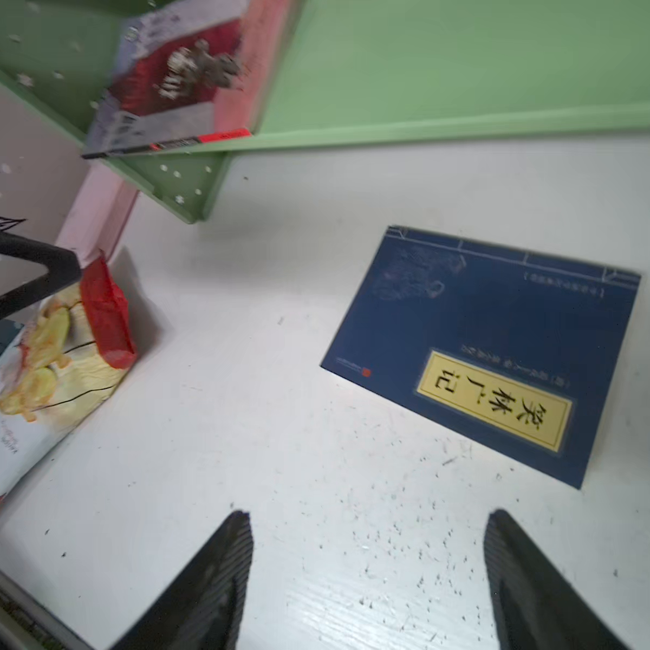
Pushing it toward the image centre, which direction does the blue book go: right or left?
Left.
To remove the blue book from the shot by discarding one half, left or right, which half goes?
Right.
